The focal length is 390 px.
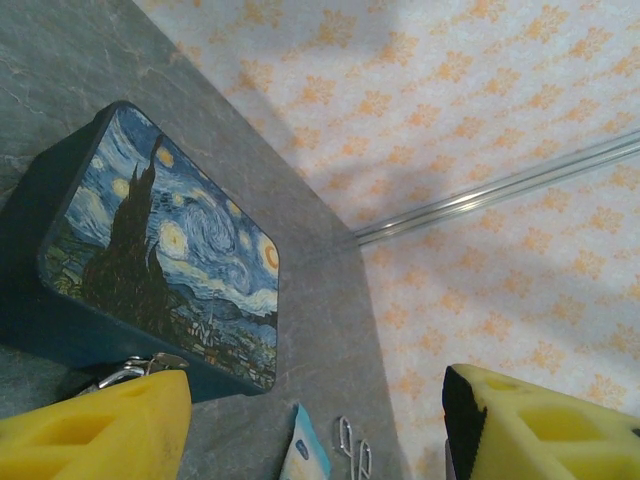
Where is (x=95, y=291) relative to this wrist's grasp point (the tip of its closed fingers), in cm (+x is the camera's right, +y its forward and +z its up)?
(-9.7, 7.7, 1.3)

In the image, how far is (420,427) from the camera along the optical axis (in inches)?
28.87

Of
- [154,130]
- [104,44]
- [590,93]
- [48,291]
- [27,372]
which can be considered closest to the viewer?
[48,291]

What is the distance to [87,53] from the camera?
315 mm

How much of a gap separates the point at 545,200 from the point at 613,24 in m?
0.34

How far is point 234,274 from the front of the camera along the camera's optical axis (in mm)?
269

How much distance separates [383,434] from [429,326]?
0.815 ft

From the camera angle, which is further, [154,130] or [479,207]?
[479,207]

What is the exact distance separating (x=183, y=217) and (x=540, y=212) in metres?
0.76

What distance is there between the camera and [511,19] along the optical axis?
51.4 cm

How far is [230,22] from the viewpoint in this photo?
469 mm

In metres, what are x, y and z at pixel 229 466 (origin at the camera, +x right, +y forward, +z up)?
(-0.068, 0.310, -0.179)

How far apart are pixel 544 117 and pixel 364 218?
39.3 centimetres

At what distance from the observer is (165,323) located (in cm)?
20.0

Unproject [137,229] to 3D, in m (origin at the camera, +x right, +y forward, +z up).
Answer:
(-0.092, 0.202, 0.006)

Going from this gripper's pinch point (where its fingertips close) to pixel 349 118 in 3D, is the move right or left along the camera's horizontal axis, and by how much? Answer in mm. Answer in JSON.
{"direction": "right", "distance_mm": 54}

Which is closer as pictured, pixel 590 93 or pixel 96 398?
pixel 96 398

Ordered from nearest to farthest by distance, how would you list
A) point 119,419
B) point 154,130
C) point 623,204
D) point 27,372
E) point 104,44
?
point 119,419 < point 27,372 < point 154,130 < point 104,44 < point 623,204

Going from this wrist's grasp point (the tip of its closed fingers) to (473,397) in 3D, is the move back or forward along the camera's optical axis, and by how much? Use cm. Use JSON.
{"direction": "back", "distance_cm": 1.9}

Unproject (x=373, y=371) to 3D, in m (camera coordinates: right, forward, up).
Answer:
(0.104, 0.697, -0.232)

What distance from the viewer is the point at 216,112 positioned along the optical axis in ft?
1.58

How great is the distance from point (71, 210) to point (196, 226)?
0.270ft

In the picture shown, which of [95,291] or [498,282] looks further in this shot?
[498,282]

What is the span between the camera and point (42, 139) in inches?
10.01

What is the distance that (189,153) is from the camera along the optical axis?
0.40 metres

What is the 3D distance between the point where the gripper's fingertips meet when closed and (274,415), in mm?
327

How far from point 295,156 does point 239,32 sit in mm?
236
